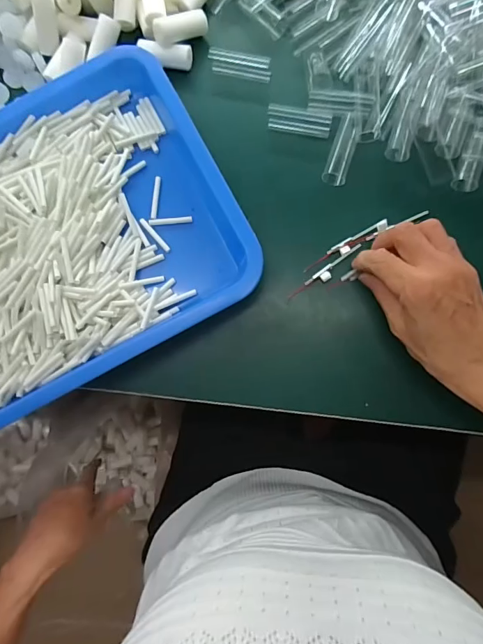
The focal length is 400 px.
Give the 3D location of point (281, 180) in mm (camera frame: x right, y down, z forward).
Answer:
(38, -133, 381)

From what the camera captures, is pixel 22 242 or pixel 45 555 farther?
pixel 45 555

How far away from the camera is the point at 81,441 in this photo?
89.4 centimetres

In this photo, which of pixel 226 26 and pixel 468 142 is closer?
pixel 468 142

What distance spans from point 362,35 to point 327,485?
45.5cm

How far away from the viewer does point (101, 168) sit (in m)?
0.38

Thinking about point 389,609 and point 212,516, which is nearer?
point 389,609

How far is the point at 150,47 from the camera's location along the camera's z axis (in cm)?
38.2

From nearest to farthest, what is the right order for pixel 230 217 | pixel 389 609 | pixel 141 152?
1. pixel 389 609
2. pixel 230 217
3. pixel 141 152

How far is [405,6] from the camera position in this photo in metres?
0.34

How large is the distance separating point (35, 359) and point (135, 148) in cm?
21.6

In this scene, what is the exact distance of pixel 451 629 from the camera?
8.98 inches

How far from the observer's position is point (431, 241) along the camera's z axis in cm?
29.8

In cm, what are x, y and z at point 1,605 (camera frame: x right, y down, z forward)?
(-21.5, 25.4, 36.0)

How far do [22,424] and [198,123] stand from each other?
32.72 inches

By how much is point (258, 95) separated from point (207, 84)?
5.3 centimetres

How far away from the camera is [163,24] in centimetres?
37.0

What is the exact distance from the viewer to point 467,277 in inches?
11.32

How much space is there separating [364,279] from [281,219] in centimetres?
9.6

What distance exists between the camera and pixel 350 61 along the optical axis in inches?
14.50

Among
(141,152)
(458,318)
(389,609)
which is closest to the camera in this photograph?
(389,609)

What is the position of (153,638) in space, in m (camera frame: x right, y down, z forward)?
(-0.051, 0.185, 0.235)

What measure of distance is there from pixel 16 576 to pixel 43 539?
3.5cm
